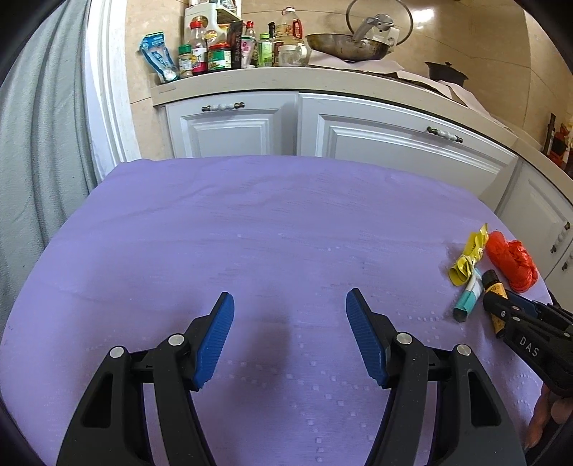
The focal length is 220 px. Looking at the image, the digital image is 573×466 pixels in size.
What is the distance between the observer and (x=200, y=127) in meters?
0.524

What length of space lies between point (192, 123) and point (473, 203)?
69.9 centimetres

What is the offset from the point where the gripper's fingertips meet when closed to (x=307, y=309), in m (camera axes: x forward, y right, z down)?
(0.027, 0.013, 0.016)

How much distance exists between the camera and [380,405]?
0.101 m

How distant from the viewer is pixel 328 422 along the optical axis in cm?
9.6

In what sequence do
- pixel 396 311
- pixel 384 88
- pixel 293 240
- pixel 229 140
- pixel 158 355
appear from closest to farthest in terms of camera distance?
pixel 158 355 → pixel 396 311 → pixel 293 240 → pixel 384 88 → pixel 229 140

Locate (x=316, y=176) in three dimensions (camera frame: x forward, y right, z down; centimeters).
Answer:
(30.7, 3.9, -9.3)

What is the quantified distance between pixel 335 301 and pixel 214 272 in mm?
103

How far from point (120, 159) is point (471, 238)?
675 mm

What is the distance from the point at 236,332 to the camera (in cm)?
14.2

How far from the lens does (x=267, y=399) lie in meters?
0.108

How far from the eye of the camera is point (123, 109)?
1.088ft

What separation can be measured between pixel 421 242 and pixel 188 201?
28.4cm

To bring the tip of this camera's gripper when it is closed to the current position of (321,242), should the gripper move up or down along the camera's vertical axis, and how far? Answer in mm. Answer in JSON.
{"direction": "up", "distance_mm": 34}

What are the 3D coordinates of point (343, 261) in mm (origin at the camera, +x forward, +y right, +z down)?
(193, 49, 19)

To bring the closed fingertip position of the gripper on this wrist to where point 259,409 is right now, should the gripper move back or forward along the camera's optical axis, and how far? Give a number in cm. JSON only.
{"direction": "back", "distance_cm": 2.8}

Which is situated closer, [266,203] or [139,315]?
[139,315]

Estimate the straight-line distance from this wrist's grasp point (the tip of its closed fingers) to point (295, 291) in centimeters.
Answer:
3.9

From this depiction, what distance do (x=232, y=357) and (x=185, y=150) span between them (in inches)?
24.58

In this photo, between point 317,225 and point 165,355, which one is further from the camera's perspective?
point 317,225

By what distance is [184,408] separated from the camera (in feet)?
0.141

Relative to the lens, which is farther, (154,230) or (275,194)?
(275,194)

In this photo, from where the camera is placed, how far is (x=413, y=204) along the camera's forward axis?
0.881ft

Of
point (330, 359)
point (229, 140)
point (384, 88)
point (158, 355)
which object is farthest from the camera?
point (229, 140)

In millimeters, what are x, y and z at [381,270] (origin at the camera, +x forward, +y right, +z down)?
(185, 83, 26)

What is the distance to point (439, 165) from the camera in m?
0.492

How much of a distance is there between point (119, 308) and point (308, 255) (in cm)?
18.2
